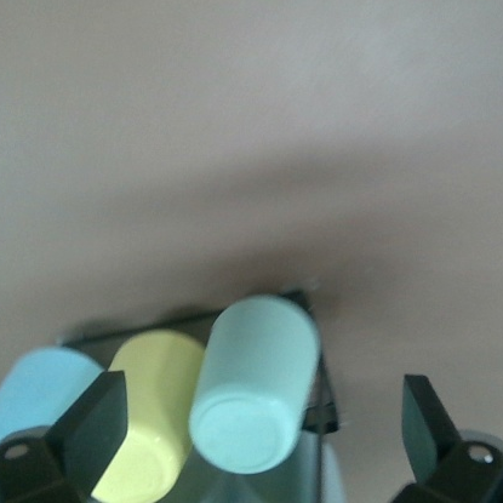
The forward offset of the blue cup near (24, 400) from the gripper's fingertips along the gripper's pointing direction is thirteen centimetres.
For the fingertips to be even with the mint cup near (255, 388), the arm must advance nine centimetres.
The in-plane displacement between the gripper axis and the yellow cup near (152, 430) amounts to seven centimetres to the left and seven centimetres down.
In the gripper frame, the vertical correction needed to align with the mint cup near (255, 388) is five centimetres down.
